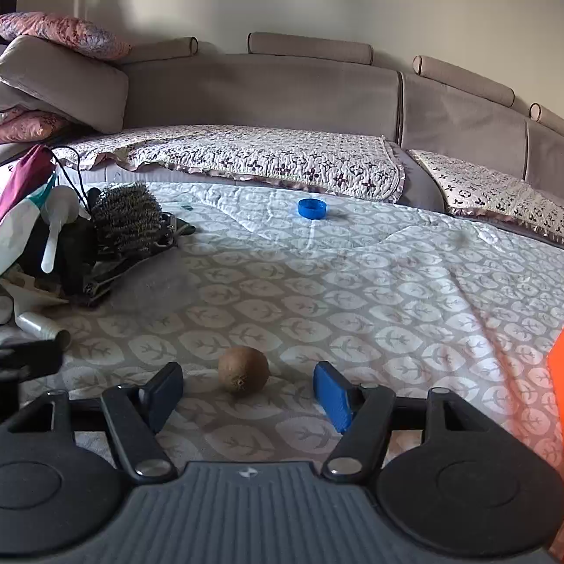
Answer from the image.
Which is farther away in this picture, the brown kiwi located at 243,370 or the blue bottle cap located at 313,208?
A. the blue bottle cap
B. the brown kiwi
A. the blue bottle cap
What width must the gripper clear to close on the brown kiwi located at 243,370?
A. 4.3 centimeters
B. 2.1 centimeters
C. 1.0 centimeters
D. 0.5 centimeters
B. 2.1 centimeters
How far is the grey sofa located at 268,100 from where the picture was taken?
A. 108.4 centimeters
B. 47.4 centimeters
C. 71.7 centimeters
A. 108.4 centimeters
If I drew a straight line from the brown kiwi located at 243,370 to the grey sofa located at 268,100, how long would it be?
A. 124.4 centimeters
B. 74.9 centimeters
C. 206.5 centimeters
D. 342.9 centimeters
A. 124.4 centimeters
